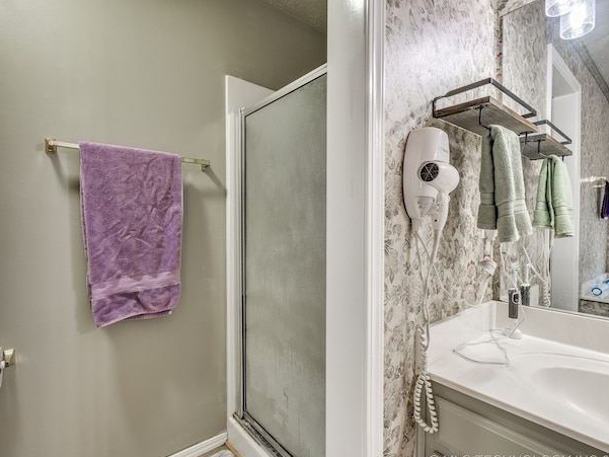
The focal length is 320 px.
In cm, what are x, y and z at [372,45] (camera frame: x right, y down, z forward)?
(17, -46, 79)

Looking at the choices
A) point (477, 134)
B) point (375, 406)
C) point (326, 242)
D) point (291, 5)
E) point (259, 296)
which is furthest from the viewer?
point (291, 5)

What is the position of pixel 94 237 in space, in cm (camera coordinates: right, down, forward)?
(-78, 3, 120)

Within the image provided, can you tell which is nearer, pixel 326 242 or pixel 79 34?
pixel 326 242

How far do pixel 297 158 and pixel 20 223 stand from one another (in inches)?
38.9

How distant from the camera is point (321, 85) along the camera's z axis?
1.09 metres

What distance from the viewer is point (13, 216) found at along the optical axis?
110 cm

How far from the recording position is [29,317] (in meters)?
1.13

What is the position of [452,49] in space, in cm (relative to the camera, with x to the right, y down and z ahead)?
(51, -61, 107)

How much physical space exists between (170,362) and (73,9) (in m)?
1.47

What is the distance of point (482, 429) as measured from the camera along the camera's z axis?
79cm

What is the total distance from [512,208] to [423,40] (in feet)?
1.89

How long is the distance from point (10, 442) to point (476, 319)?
1705 mm

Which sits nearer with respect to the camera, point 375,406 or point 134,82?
point 375,406

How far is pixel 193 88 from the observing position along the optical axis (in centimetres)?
149

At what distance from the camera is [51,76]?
3.84ft

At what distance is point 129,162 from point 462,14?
1.36m

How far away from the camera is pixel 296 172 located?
121 cm

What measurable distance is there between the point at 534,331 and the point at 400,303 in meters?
0.65

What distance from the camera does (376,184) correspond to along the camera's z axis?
79 centimetres

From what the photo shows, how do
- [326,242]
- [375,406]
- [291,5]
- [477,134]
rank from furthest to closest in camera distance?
[291,5] > [477,134] > [326,242] > [375,406]

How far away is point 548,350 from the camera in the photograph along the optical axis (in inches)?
41.0

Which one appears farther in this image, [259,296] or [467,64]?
[259,296]
